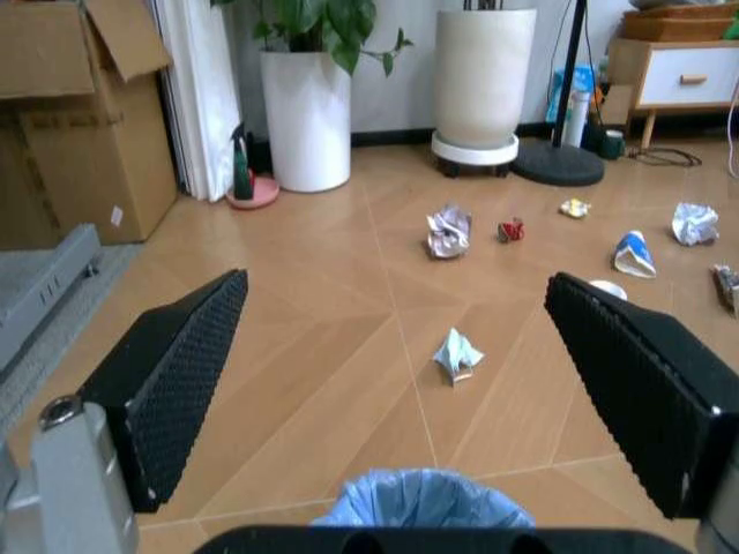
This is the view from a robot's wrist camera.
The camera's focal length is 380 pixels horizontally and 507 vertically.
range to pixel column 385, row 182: 5 ft.
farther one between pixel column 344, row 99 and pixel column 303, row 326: Pixel column 344, row 99.
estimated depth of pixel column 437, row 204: 5 ft.
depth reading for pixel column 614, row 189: 5 ft.
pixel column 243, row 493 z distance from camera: 2 ft.
